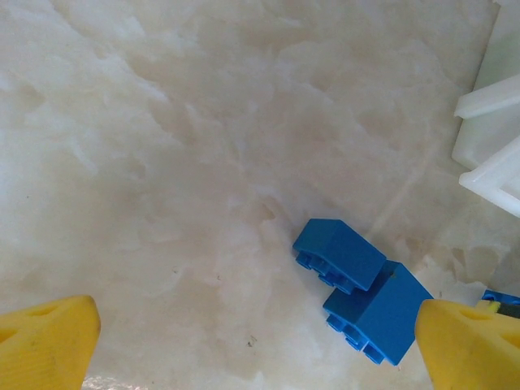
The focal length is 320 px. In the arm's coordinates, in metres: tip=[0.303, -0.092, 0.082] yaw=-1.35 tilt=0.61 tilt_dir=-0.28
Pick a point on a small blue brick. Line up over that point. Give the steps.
Small blue brick: at (347, 262)
Going straight down, the gripper lands at: (212, 276)
Error right in the image: about 0.055 m
Error up in the image: about 0.009 m
Image right, in the arm's axes = (cos(yaw), sin(yaw)) = (cos(-1.35), sin(-1.35)) = (0.219, -0.976)
Image up, in the arm's axes = (-sin(yaw), cos(yaw)) = (0.976, 0.219)
Move = error right * image right + error up * image up = 0.055 * (0.219, -0.976) + 0.009 * (0.976, 0.219) = (0.021, -0.052) m
Target = tip + move = (0.303, -0.092) + (0.021, -0.052) = (0.324, -0.144) m
Length of the move = sqrt(0.021^2 + (-0.052)^2) = 0.056 m
Lined up before the move (within 0.02 m)? 0.056 >= 0.02, so no
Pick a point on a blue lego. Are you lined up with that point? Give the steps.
Blue lego: at (490, 296)
Going straight down, the gripper lands at: (212, 276)
Error right in the image: about 0.174 m
Error up in the image: about -0.020 m
Image right, in the arm's axes = (cos(yaw), sin(yaw)) = (cos(-1.35), sin(-1.35)) = (0.219, -0.976)
Image up, in the arm's axes = (-sin(yaw), cos(yaw)) = (0.976, 0.219)
Move = error right * image right + error up * image up = 0.174 * (0.219, -0.976) + (-0.020) * (0.976, 0.219) = (0.019, -0.174) m
Target = tip + move = (0.303, -0.092) + (0.019, -0.174) = (0.322, -0.266) m
Length of the move = sqrt(0.019^2 + (-0.174)^2) = 0.175 m
Lined up (within 0.02 m)? 0.175 >= 0.02, so no
